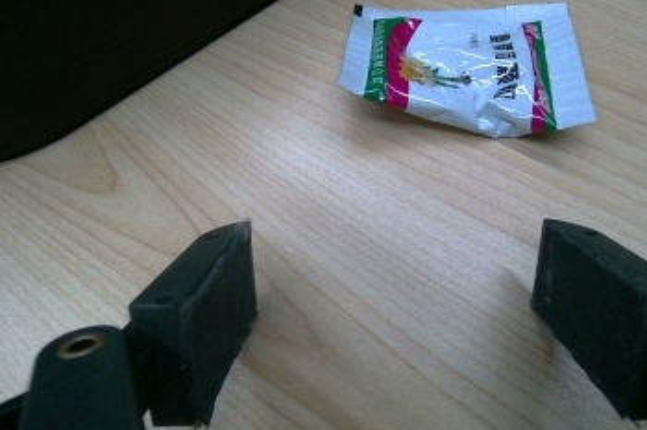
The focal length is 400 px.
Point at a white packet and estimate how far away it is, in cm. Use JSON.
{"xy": [477, 69], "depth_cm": 13.7}
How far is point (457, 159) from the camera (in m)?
0.129
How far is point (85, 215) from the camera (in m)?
0.118
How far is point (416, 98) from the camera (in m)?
0.124
